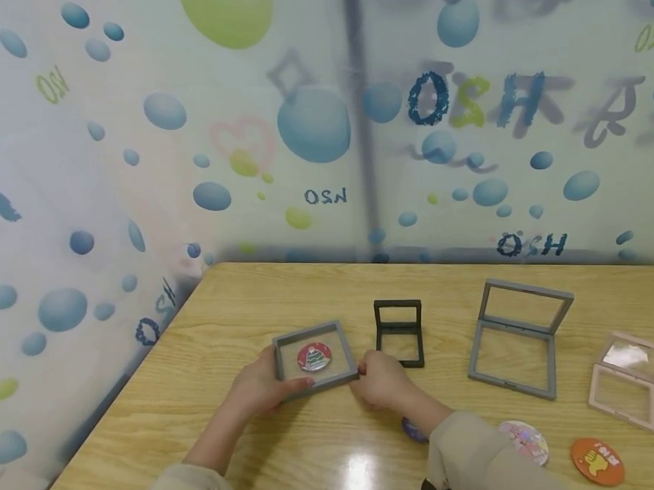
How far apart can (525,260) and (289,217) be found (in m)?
0.476

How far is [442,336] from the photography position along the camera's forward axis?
0.526 m

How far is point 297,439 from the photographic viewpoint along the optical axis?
438 millimetres

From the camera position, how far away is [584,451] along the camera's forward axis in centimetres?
36.4

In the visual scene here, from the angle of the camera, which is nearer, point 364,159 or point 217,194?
point 364,159

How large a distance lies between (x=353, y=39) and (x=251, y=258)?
512 mm

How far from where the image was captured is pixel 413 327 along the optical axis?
0.539 metres

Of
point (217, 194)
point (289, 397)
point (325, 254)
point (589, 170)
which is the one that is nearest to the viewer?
point (289, 397)

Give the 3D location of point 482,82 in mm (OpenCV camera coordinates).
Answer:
(222, -259, 470)

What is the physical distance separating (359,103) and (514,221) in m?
0.367

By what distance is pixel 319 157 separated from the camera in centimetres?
59.0

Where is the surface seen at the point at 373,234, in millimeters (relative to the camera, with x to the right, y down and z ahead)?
(94, -23, 691)

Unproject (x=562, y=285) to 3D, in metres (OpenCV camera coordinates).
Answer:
(0.409, 0.078, 0.563)

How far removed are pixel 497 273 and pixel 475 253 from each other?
7.4cm

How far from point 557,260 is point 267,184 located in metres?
0.578

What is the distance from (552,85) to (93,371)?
0.762 meters

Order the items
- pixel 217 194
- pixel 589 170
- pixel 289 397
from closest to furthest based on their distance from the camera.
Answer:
pixel 289 397 < pixel 589 170 < pixel 217 194

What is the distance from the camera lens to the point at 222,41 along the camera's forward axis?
1.652ft

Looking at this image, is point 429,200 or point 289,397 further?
point 429,200

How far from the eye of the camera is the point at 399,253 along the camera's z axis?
2.327ft

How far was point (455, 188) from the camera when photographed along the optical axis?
0.591 meters

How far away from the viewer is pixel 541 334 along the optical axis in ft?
1.630

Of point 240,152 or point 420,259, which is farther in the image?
point 420,259
